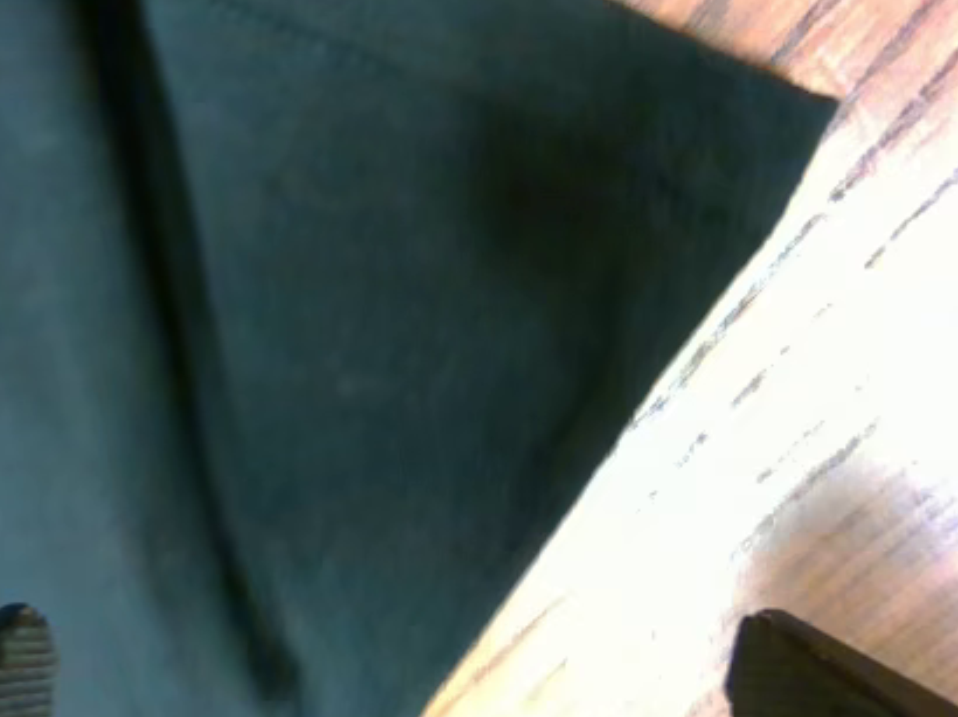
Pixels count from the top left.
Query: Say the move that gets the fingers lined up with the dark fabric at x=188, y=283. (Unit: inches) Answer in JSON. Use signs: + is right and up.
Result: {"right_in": -1.3, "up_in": 1.2}
